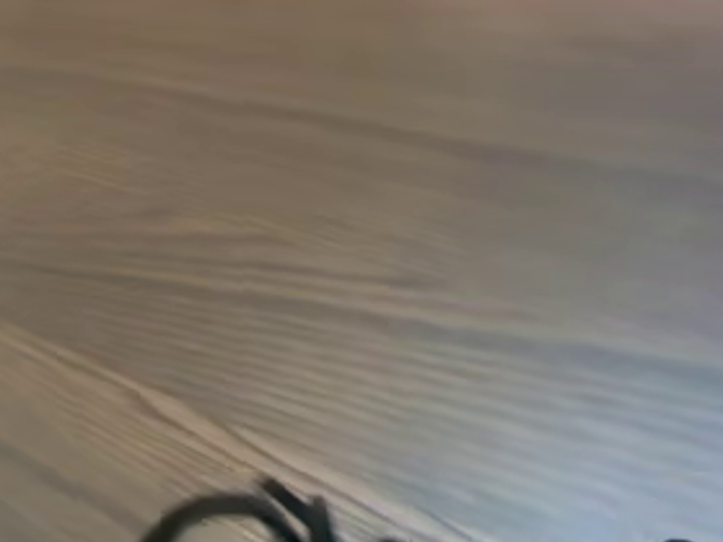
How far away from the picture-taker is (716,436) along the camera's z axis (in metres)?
0.424

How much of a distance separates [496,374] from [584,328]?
0.051 m

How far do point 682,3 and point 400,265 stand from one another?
227 mm

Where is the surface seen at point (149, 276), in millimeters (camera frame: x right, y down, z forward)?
(-145, 3, 560)

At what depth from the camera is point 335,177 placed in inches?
21.54

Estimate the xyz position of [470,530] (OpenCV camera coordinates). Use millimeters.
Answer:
(53, 131, 436)

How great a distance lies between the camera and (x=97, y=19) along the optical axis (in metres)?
0.686

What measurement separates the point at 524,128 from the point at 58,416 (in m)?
0.347

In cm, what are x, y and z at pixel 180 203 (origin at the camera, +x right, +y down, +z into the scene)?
(-12.8, -4.7, 57.8)

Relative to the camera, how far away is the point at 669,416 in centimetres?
43.4

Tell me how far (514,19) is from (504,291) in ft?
0.619

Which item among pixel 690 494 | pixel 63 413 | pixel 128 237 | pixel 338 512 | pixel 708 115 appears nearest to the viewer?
pixel 690 494

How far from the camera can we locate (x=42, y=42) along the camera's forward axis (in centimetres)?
69.6

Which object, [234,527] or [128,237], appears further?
[128,237]

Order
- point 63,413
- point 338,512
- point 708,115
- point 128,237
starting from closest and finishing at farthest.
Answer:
point 338,512
point 708,115
point 63,413
point 128,237

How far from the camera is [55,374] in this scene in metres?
0.548

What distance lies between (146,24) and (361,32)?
190 millimetres

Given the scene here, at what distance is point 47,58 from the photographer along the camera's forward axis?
26.97 inches

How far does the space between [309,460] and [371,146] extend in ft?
0.670

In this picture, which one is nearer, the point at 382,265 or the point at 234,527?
the point at 234,527

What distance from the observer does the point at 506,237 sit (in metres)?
0.497

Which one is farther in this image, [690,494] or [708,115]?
[708,115]

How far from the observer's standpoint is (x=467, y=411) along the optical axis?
461mm
